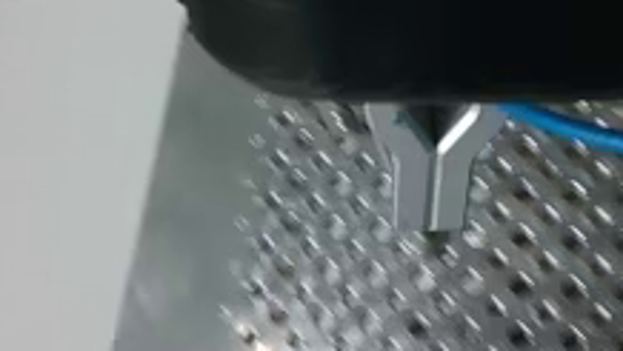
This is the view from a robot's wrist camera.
the spot at <564, 238> range from camera ... 34.8 cm
est. distance the spot at <384, 332> to the spot at <204, 195> ... 10.6 cm
measured depth of the spot at <50, 289> ... 41.1 cm
the spot at <204, 195> distance from viewpoint ... 40.0 cm
the spot at <87, 129> to the spot at <564, 238> straight line ... 23.8 cm
further back: the spot at <384, 332> or the spot at <232, 121> ... the spot at <232, 121>
